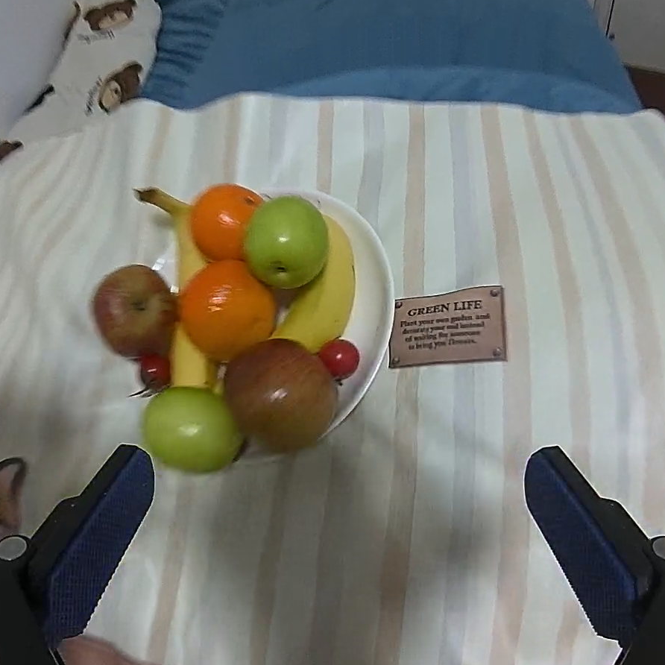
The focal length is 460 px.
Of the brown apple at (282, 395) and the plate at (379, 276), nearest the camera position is the brown apple.
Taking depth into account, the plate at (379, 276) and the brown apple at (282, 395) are 4 inches apart.
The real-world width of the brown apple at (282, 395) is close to 2 inches.
